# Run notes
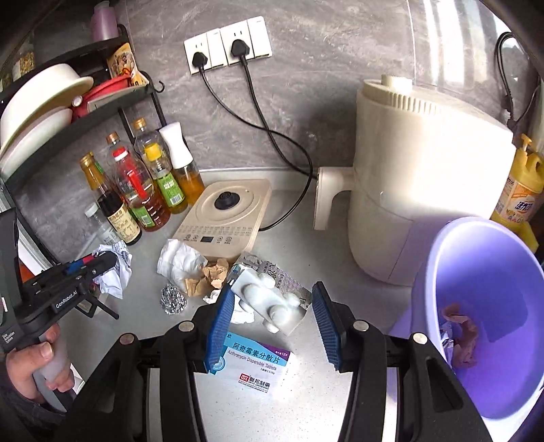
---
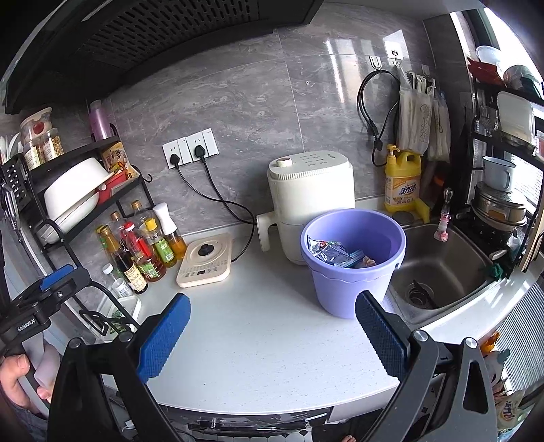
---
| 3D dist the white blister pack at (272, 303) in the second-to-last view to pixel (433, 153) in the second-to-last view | 0.172 meters |
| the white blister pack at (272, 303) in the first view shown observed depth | 0.114 meters |
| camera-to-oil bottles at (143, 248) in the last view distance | 0.560 meters |
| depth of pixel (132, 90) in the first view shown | 0.282 meters |
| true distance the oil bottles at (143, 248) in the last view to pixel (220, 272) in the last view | 0.267 meters |
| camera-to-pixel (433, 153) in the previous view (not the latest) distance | 0.126 meters |
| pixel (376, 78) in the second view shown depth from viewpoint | 0.461 meters |
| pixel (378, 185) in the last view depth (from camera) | 0.661 meters |
